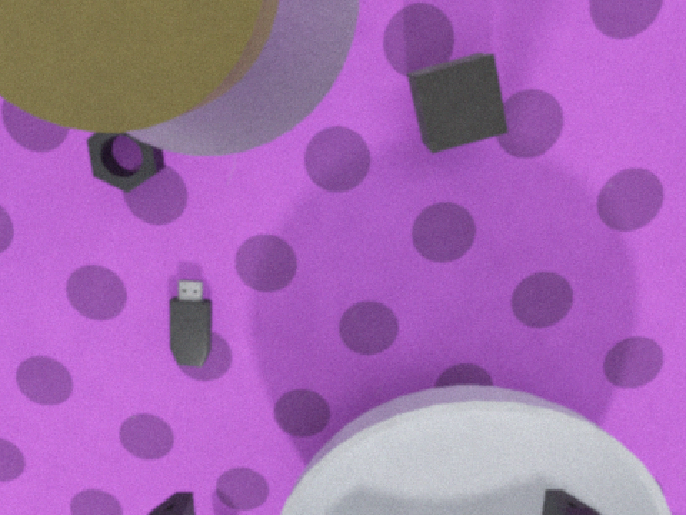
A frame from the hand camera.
1. Using depth, how far is the plug near x=190, y=324 from the block near x=458, y=102, in cm? Reply in plain English.
The distance is about 11.1 cm.
2. How far does the nut near x=112, y=166 lie from the point of view of this shot, in cm? Reply in plain English.
It's 17.8 cm away.
3. Which is further into the scene, the plug near x=190, y=324 or the block near x=458, y=102? Reply in plain English.
That would be the plug.
4. Which one is closer to the lens, the bottle near x=157, y=63 or the spot at x=197, y=411, in this image? Reply in plain English.
The bottle near x=157, y=63 is closest.
